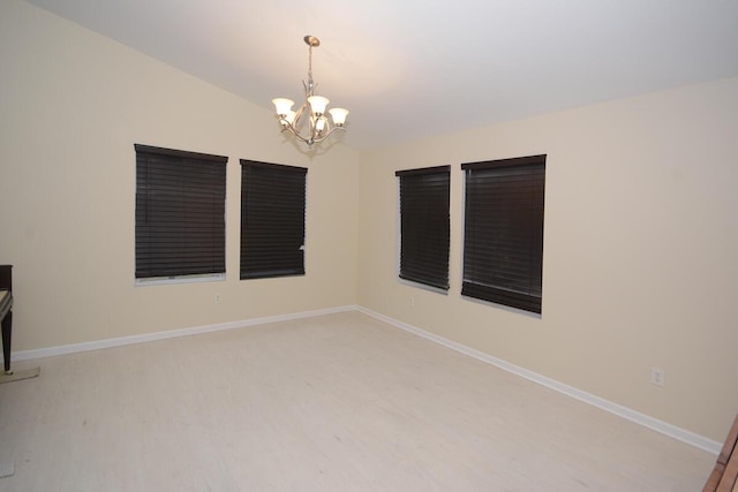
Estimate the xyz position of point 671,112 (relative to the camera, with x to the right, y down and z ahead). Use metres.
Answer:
(2.07, -0.92, 2.57)

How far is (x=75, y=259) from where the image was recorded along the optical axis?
374 centimetres

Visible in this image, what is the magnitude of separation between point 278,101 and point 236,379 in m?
2.31

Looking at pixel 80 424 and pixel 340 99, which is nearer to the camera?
pixel 80 424

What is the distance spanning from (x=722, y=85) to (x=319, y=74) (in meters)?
3.00

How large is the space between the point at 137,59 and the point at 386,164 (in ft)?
9.99

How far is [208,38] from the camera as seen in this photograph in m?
3.38

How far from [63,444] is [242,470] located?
1163 millimetres

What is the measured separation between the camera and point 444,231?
4348mm

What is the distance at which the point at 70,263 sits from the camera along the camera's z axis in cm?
372

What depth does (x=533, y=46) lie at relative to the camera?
252 centimetres

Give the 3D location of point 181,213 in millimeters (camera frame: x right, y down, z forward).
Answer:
(-2147, -370, 4305)

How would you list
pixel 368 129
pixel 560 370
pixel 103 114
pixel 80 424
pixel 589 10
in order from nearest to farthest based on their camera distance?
pixel 589 10 → pixel 80 424 → pixel 560 370 → pixel 103 114 → pixel 368 129

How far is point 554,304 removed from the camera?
326 cm

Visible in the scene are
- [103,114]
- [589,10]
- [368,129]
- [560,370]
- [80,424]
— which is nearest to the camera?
[589,10]

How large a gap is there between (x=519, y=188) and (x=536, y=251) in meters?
0.62

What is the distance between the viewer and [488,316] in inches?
151

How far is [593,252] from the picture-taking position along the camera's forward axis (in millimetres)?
2990

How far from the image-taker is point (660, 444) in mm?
2469

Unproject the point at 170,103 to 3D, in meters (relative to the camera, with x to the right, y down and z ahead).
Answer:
(-2.20, -1.58, 4.15)

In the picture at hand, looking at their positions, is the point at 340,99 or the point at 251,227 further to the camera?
the point at 251,227

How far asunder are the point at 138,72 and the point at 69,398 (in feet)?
10.4
